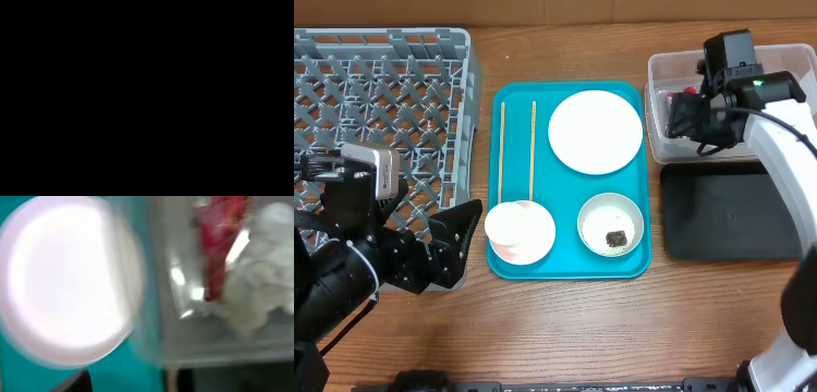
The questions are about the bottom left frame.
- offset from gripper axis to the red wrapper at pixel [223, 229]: Right: 4.5 cm; up: 4.7 cm.
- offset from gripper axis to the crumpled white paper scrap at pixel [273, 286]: Right: 8.2 cm; up: 0.7 cm.
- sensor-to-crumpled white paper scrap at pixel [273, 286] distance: 17.3 cm.
